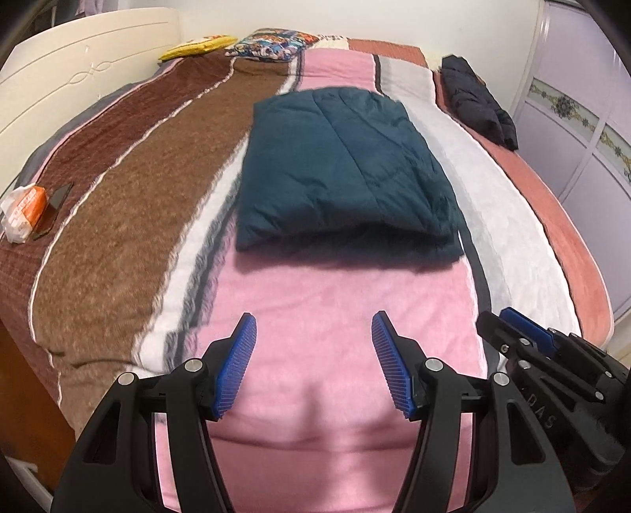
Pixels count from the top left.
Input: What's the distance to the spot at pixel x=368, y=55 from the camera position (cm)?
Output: 89.3 centimetres.
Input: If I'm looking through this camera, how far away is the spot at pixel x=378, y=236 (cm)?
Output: 25.6 centimetres.
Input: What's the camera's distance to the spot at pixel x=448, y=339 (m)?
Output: 0.245 metres.
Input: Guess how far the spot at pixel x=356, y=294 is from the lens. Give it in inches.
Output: 10.3 inches.
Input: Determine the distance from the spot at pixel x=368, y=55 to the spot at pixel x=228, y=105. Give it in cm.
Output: 86.6 centimetres.
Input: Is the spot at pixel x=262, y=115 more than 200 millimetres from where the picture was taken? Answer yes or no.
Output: Yes.
